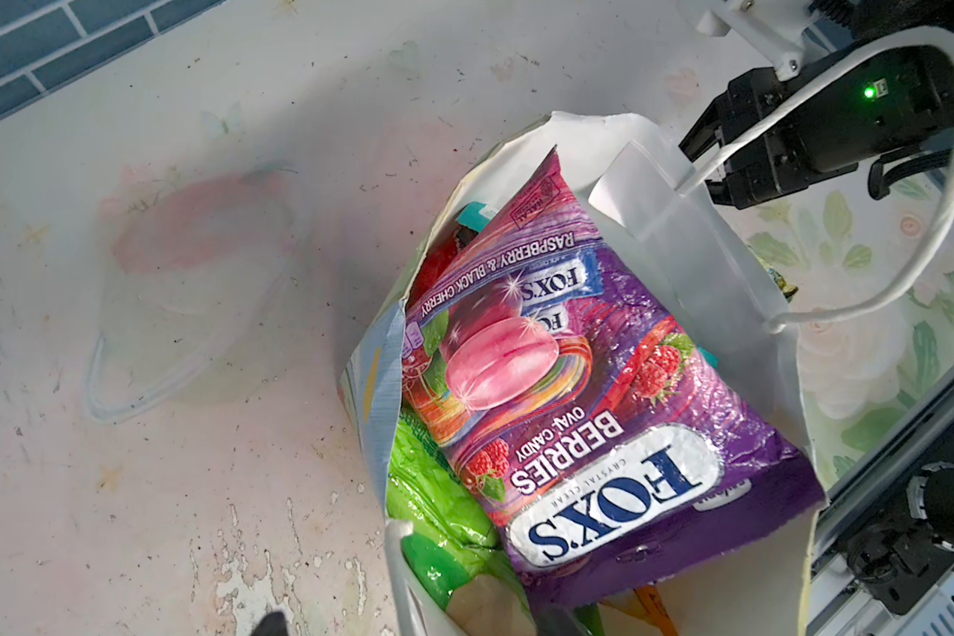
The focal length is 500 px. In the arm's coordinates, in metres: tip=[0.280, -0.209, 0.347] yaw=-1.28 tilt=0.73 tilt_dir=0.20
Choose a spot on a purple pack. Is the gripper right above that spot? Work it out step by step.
Purple pack: pixel (628, 472)
Where the gripper would land: (386, 566)
Gap right in the image ≈ 0.102 m
Gap up in the image ≈ 0.029 m
Image right, in the arm's axes = (cos(yaw), sin(yaw)) = (cos(-1.28), sin(-1.28)) = (0.287, -0.958)
Image up, in the arm's axes = (-sin(yaw), cos(yaw)) = (0.958, 0.287)
Move = gap right * image right + gap up * image up = 0.102 * (0.287, -0.958) + 0.029 * (0.958, 0.287) = (0.057, -0.089) m
New position = tip + move = (0.280, -0.209) + (0.057, -0.089) = (0.337, -0.298) m
Distance to move = sqrt(0.057^2 + (-0.089)^2) = 0.106 m
Lined up (within 0.02 m)? 0.106 >= 0.02, so no
